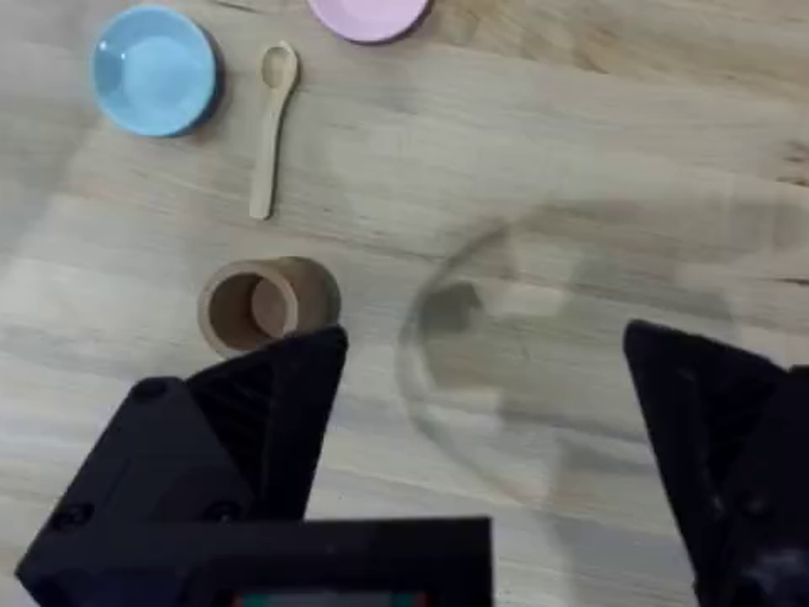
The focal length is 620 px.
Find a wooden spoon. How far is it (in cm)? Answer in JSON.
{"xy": [270, 125], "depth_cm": 38.7}
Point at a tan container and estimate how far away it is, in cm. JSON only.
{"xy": [267, 304], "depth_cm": 37.9}
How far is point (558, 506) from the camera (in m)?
0.402
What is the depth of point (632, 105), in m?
0.380
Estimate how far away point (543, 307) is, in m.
0.392
